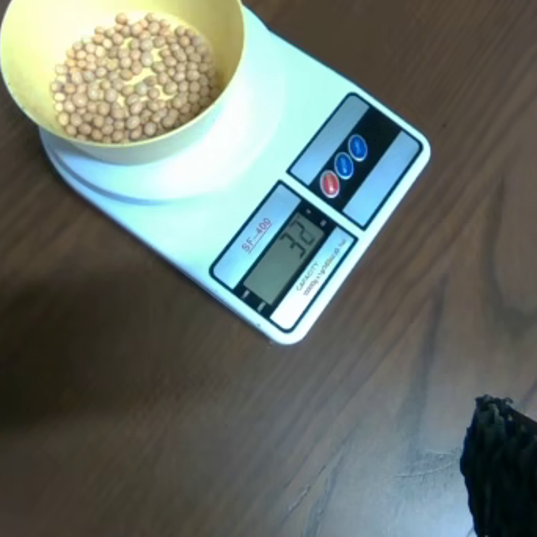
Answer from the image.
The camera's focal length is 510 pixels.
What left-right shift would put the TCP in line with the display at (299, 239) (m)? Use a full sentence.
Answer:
The sideways correction needed to align the end effector with the display at (299, 239) is 0.038 metres to the right.
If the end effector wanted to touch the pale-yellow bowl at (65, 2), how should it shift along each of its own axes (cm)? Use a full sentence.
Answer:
Using the gripper's own axes, the move from the fingertips to the pale-yellow bowl at (65, 2) is 8.8 centimetres to the left, 7.4 centimetres up and 23.0 centimetres forward.
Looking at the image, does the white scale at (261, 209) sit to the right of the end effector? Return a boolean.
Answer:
True
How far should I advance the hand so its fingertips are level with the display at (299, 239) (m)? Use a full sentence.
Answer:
The gripper's remaining advance to be level with the display at (299, 239) is 0.185 metres.
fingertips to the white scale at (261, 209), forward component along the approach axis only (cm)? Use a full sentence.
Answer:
Projected onto the approach axis, the distance from the fingertips to the white scale at (261, 209) comes to 19.4 centimetres.
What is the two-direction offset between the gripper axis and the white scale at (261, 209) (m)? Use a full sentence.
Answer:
In the tool frame, pointing the fingers straight at the white scale at (261, 209) calls for a shift of 0.017 metres to the right and 0.030 metres down.
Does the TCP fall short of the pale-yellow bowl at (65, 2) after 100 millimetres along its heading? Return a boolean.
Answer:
True
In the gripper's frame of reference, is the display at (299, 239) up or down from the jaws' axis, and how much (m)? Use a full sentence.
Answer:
The gripper's vertical error to the display at (299, 239), expressed in its own frame, is 0.044 metres down.
